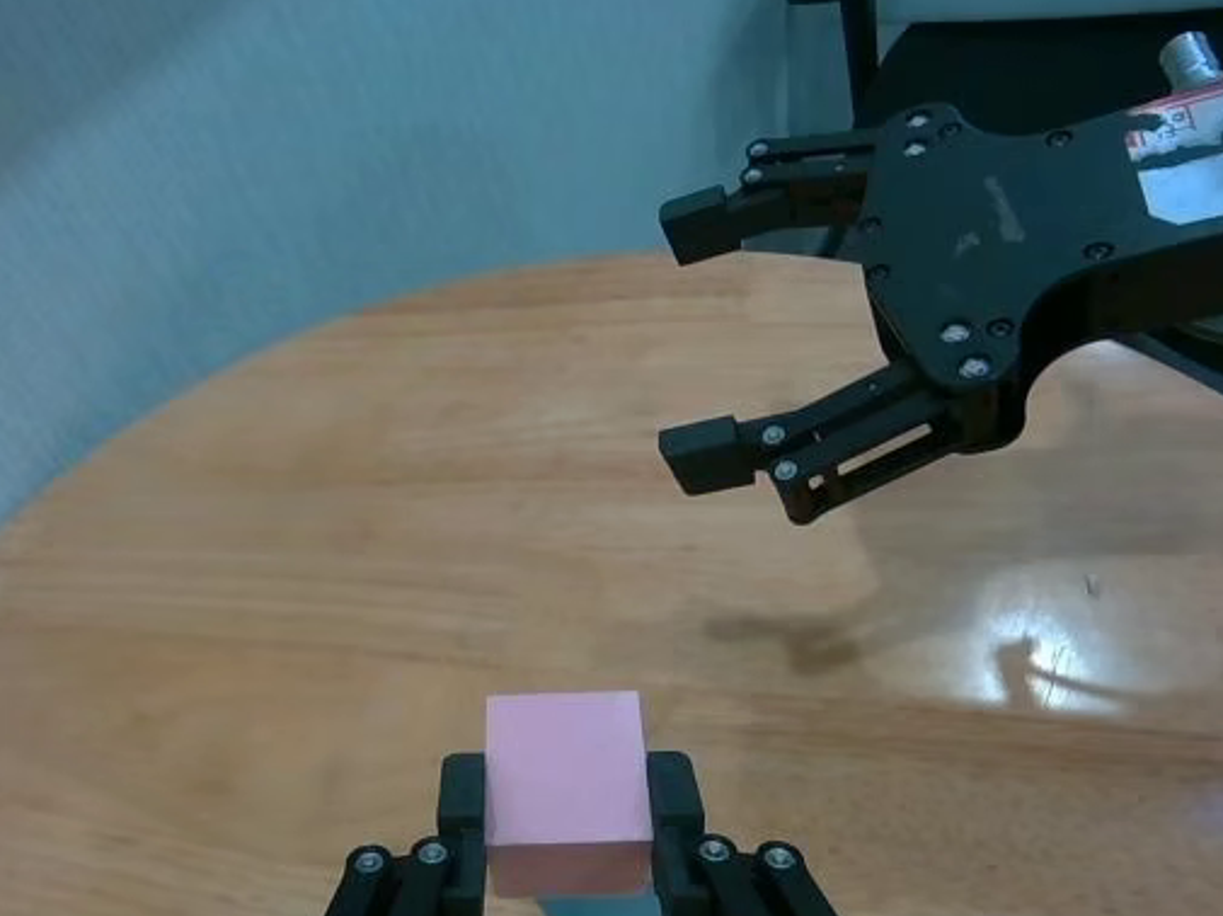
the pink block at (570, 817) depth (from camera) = 0.170 m.
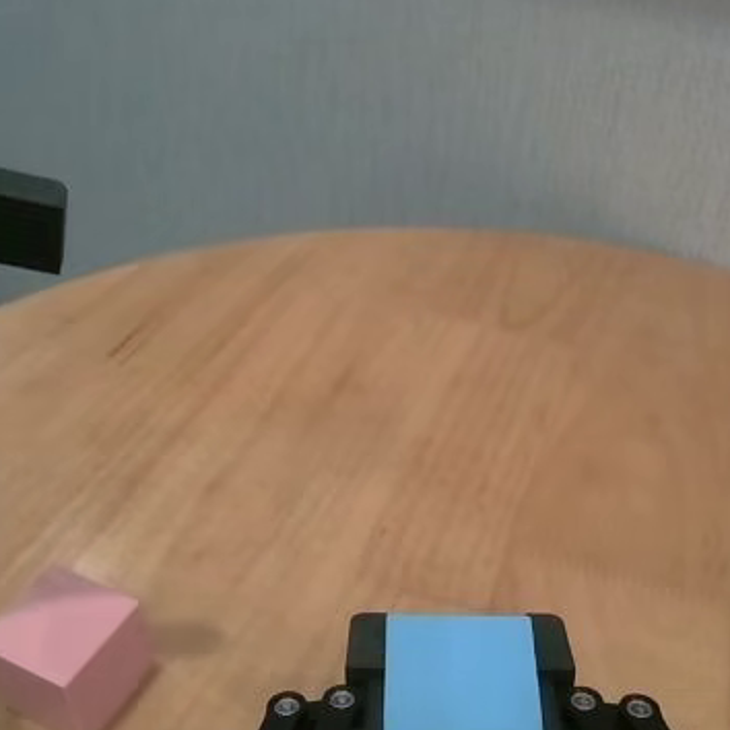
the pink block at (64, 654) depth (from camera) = 0.207 m.
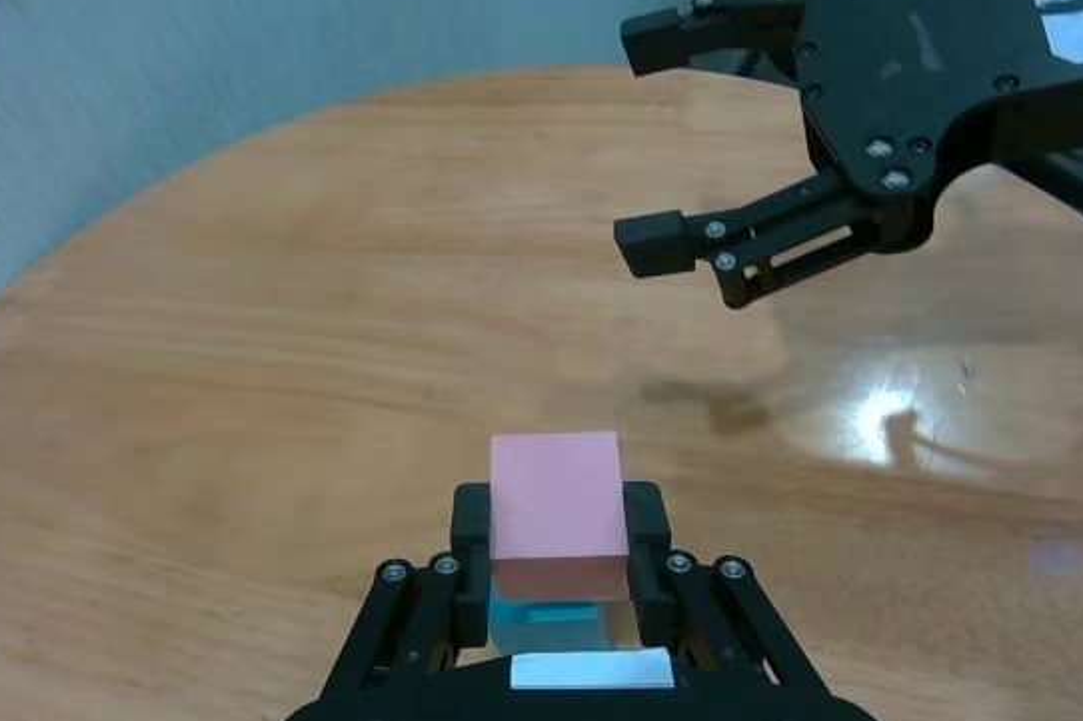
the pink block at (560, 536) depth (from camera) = 0.170 m.
